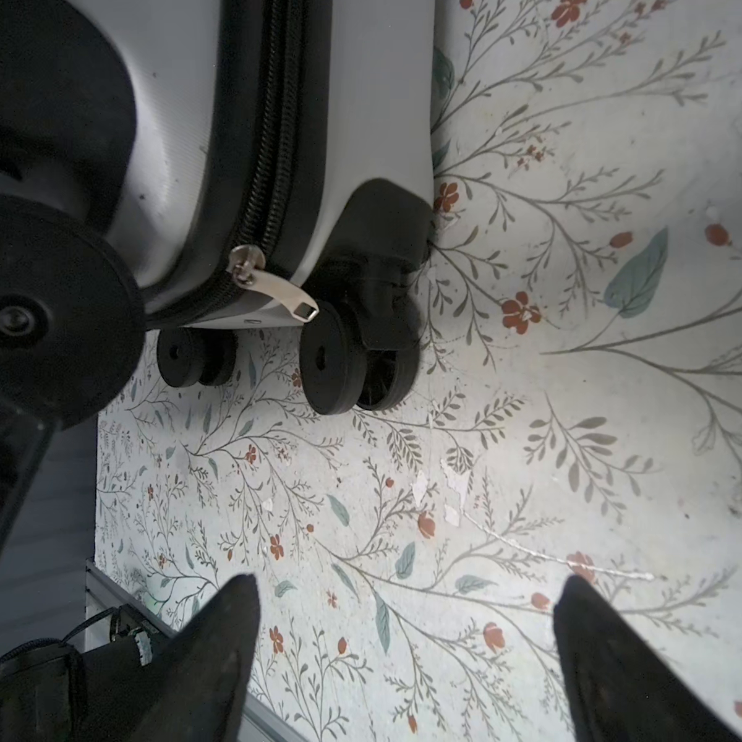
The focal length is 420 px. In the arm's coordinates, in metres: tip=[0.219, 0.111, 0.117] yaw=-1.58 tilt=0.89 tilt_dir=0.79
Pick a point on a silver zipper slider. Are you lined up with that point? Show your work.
Silver zipper slider: pixel (245, 261)
Spot straight below the gripper: (571, 511)
Gap right in the picture ~ -0.067 m
Gap up in the picture ~ 0.087 m
Picture right, in the arm's axes = (cos(yaw), sin(yaw)) = (cos(-1.58), sin(-1.58)) = (-0.009, -1.000)
Picture up, in the arm's axes = (-sin(yaw), cos(yaw)) = (1.000, -0.009)
Move = gap right * picture right + gap up * picture up = -0.067 * (-0.009, -1.000) + 0.087 * (1.000, -0.009) = (0.088, 0.066) m
Target = tip + move = (0.219, 0.111) + (0.088, 0.066) = (0.307, 0.177) m
Distance to move = sqrt(0.088**2 + 0.066**2) = 0.110 m
Lined up (within 0.02 m)? 0.110 >= 0.02, so no
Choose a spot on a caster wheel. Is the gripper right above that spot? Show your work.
Caster wheel: pixel (332, 346)
Spot straight below the gripper: (571, 511)
Gap right in the picture ~ -0.101 m
Gap up in the picture ~ 0.070 m
Picture right, in the arm's axes = (cos(yaw), sin(yaw)) = (cos(-1.58), sin(-1.58)) = (-0.009, -1.000)
Picture up, in the arm's axes = (-sin(yaw), cos(yaw)) = (1.000, -0.009)
Move = gap right * picture right + gap up * picture up = -0.101 * (-0.009, -1.000) + 0.070 * (1.000, -0.009) = (0.071, 0.100) m
Target = tip + move = (0.219, 0.111) + (0.071, 0.100) = (0.290, 0.211) m
Distance to move = sqrt(0.071**2 + 0.100**2) = 0.123 m
Lined up (within 0.02 m)? 0.123 >= 0.02, so no
